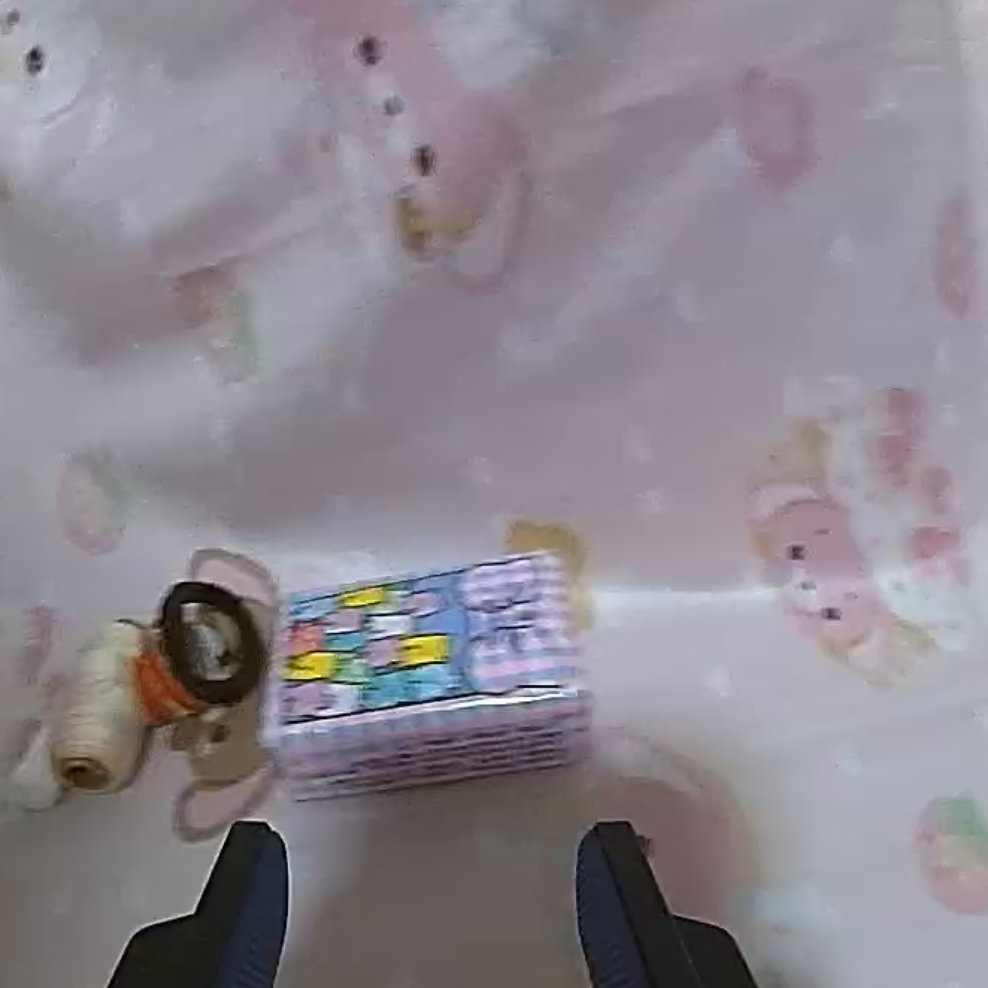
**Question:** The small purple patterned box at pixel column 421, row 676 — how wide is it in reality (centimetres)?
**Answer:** About 7.1 centimetres

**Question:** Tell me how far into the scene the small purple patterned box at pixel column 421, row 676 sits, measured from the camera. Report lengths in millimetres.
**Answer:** About 202 millimetres

